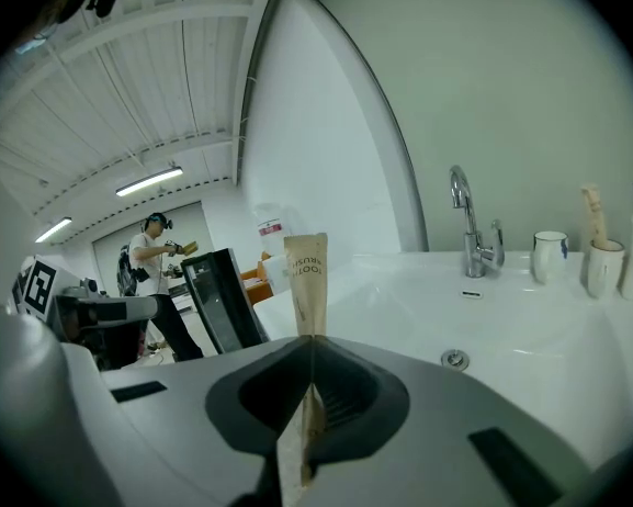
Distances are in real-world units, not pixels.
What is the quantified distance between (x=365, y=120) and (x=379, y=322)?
681 millimetres

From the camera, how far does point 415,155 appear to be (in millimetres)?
520

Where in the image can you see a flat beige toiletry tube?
(306,274)

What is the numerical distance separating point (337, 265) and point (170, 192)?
13.447 feet

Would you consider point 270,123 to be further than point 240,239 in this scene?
No

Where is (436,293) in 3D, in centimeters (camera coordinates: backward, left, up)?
(-36.0, -30.2, -10.2)

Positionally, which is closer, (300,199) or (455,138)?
(455,138)

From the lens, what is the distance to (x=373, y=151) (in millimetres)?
513

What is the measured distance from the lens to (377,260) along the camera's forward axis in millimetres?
636

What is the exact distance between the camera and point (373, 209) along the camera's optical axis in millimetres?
607

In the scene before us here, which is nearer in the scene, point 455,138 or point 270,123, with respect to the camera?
point 455,138

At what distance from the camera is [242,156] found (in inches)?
96.80

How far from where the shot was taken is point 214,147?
215.9 centimetres

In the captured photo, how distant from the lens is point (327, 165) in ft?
2.468

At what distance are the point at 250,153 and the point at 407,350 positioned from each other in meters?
2.557

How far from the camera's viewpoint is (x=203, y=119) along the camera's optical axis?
5.036 ft

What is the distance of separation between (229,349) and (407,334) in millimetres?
1368

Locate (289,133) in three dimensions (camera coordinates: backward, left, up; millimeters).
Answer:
(-964, 186, 808)
